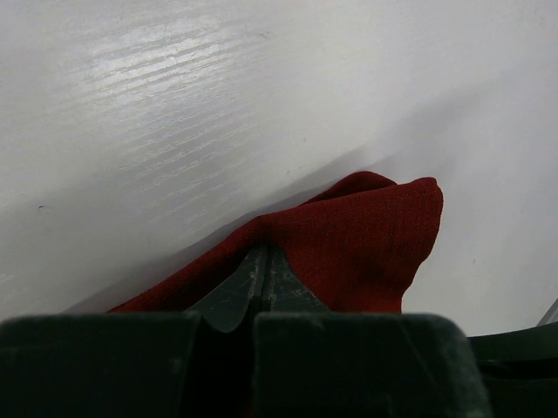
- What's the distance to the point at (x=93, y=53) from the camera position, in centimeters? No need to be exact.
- roughly 9 centimeters
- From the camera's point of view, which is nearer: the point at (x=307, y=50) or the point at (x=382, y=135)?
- the point at (x=307, y=50)
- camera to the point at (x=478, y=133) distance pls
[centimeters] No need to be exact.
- roughly 23 centimeters
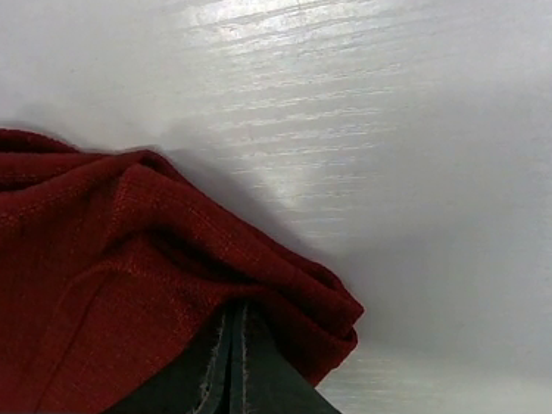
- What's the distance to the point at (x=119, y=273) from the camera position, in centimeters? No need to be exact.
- roughly 14 centimeters
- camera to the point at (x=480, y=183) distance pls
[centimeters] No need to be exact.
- roughly 12 centimeters
